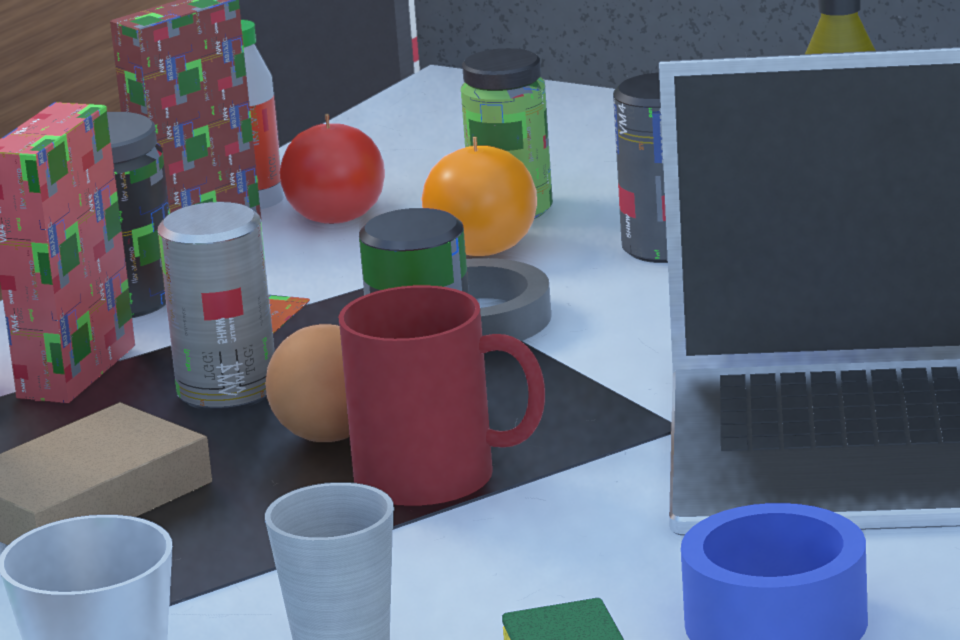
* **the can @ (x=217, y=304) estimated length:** 0.4 feet
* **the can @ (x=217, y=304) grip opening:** 0.2 feet
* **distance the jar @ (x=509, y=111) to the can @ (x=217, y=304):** 1.2 feet
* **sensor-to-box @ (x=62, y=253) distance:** 6.7 feet
